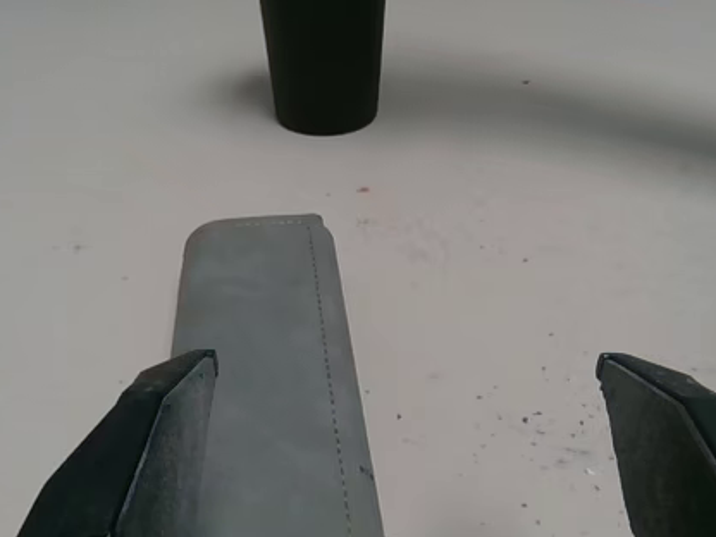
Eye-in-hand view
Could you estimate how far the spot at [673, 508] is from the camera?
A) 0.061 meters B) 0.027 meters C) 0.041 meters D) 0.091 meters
D
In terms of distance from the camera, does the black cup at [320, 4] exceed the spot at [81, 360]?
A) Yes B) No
A
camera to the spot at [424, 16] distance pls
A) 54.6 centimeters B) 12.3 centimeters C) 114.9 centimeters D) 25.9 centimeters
A
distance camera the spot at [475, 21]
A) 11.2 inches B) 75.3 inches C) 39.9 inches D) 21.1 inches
D
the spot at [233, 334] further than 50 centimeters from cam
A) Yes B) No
B
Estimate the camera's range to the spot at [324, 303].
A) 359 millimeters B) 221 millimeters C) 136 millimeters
B
